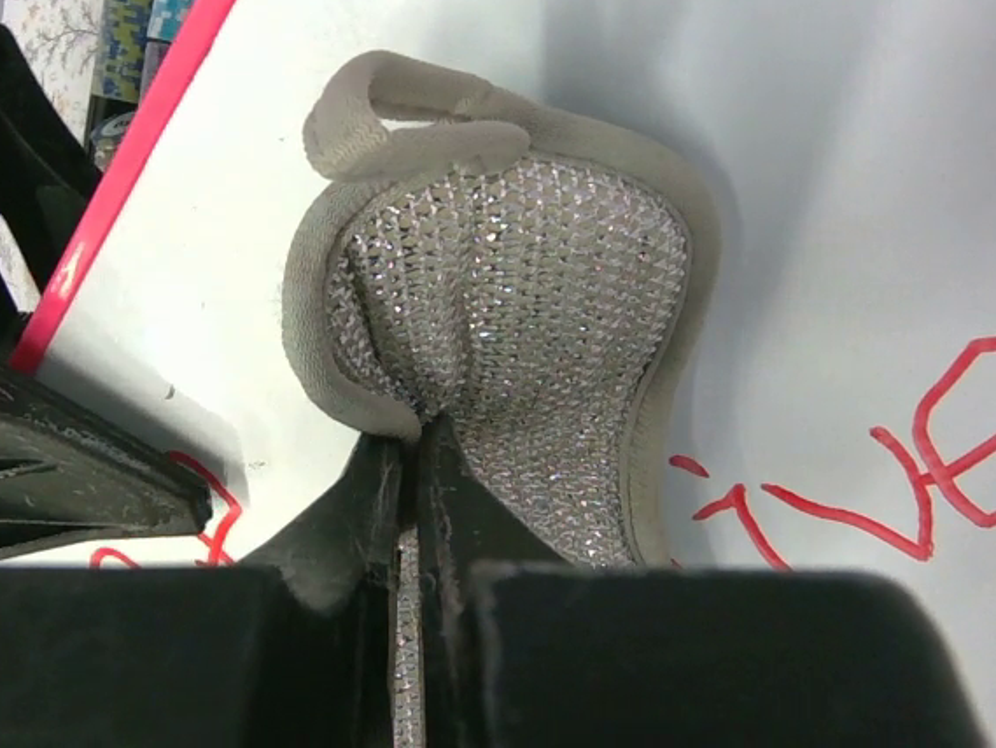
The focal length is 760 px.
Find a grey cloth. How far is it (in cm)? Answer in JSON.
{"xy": [503, 265], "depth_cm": 11.8}
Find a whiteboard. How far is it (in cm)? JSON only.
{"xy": [884, 60], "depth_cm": 12.8}
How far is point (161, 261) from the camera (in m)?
0.164
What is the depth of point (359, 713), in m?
0.060
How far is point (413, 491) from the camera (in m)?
0.114
